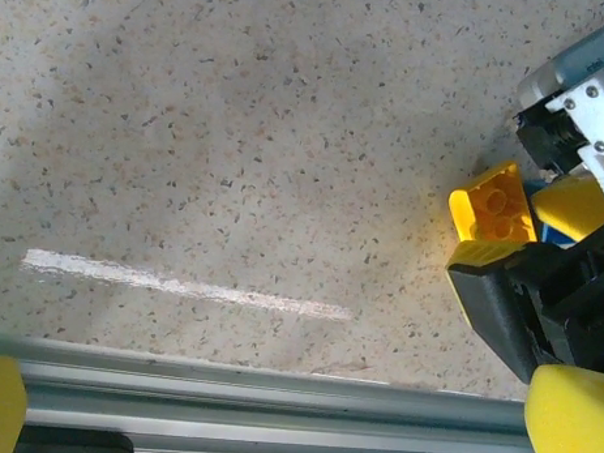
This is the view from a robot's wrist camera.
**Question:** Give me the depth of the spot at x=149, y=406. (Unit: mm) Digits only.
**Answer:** 249

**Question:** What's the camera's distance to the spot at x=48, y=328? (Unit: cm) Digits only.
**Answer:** 21.4

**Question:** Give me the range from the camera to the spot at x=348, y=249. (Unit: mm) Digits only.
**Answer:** 260

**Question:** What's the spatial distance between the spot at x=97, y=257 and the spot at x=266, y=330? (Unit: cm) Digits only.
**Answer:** 9.1

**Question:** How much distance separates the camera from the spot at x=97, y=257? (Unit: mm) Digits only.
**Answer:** 213

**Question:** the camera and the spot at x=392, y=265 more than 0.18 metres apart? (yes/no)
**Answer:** Yes

